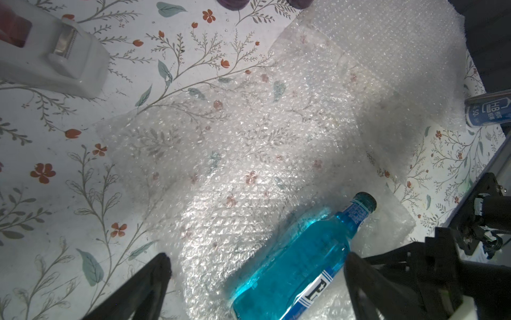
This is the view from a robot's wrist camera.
Q: how far up or down should you move the gripper, in its own frame, to line up on the bright blue wine bottle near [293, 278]? (in mm)
A: Nudge it 92 mm down.
Q: Camera view: the bright blue wine bottle left or right of the gripper?
A: Right, judging by the image.
Q: what's the forward distance to the bright blue wine bottle from the fingertips along the approach axis
(in mm)
A: 48 mm along the approach axis.
